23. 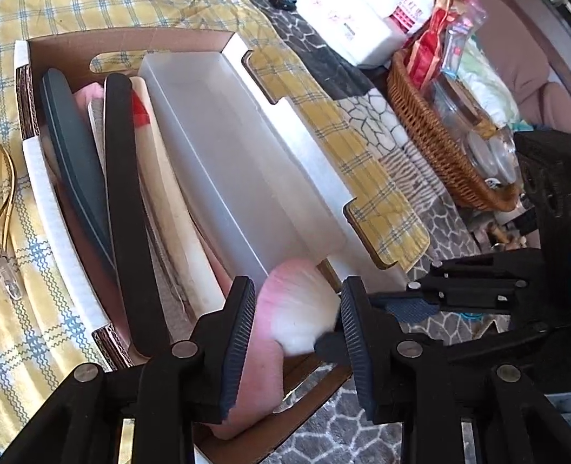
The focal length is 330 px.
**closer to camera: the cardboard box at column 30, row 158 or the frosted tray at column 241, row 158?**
The cardboard box.

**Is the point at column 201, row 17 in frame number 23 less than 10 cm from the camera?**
No.

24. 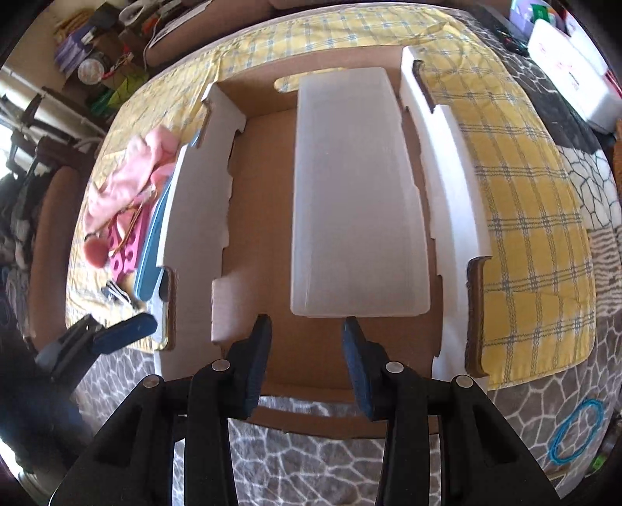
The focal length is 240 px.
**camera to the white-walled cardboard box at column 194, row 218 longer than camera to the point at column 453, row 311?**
Yes.

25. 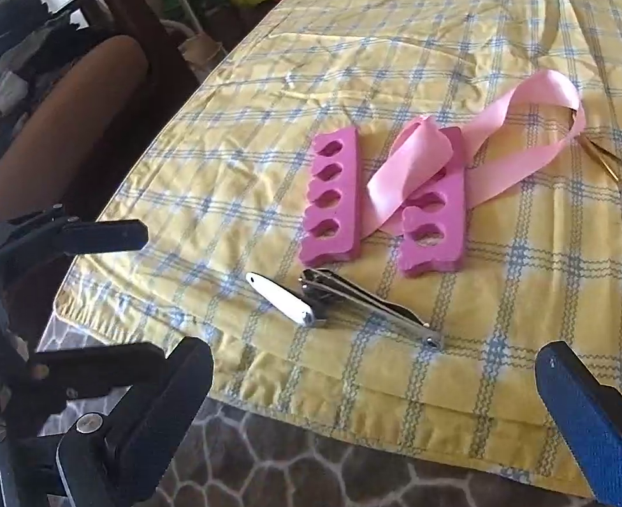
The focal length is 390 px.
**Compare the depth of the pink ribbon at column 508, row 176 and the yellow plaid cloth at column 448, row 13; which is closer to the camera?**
The pink ribbon.

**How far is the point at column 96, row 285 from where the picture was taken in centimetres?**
26.9 cm.

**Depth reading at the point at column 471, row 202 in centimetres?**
18.1 cm.

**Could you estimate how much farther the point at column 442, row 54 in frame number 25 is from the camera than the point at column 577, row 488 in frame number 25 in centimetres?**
15.7 cm.

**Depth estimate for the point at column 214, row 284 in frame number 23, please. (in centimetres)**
17.3 cm.

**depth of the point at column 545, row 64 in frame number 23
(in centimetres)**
112.9 cm.

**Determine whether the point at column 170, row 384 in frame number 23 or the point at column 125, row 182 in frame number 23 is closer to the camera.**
The point at column 170, row 384 in frame number 23.

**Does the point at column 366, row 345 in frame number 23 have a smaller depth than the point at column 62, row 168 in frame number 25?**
Yes.

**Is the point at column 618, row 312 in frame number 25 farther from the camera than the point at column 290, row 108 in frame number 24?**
No.

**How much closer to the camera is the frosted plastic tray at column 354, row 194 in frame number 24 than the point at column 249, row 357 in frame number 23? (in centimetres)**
3.8 cm.

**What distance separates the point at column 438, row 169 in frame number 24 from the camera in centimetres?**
11.7 cm.

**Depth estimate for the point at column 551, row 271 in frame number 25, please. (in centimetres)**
14.9 cm.

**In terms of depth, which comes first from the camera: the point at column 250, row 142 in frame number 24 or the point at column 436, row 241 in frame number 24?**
The point at column 436, row 241 in frame number 24.

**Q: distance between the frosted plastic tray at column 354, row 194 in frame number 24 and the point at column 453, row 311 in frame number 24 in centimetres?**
8.2 cm.

